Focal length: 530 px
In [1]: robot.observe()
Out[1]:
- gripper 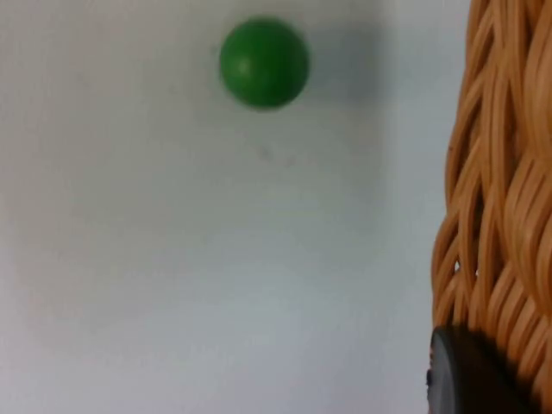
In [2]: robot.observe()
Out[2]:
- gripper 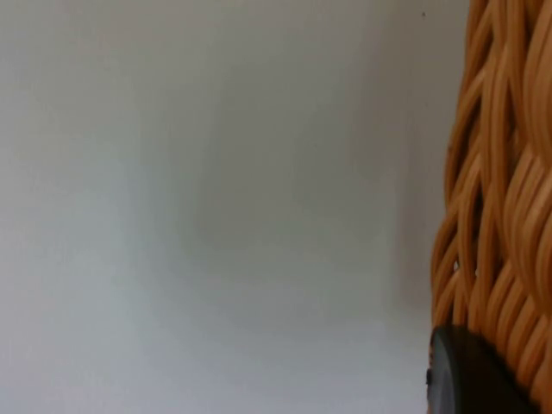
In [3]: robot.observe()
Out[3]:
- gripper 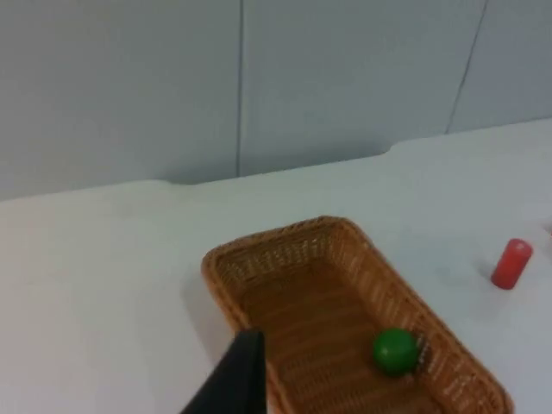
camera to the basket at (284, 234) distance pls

61.8 centimetres

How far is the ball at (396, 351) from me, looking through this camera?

51.0 centimetres

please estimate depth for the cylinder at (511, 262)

64.0 centimetres

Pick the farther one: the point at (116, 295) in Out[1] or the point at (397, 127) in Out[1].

the point at (397, 127) in Out[1]

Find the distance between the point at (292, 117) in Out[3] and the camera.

82.9 centimetres

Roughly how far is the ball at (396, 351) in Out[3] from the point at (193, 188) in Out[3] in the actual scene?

39.1 centimetres

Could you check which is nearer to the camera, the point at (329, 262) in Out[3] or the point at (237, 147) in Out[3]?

the point at (329, 262) in Out[3]

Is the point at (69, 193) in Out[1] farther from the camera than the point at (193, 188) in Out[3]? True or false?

false

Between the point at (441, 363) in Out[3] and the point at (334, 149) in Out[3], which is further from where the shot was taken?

the point at (334, 149) in Out[3]

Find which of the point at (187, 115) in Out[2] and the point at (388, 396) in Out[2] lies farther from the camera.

the point at (388, 396) in Out[2]

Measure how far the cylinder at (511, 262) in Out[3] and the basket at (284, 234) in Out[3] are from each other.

27.5 centimetres

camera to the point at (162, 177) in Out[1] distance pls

27.4 centimetres

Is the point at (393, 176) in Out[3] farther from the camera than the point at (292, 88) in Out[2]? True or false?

true

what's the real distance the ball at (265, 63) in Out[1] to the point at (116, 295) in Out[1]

13.9 centimetres

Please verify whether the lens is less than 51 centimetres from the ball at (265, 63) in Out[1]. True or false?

true

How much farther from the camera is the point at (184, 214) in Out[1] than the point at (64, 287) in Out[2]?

9.8 centimetres

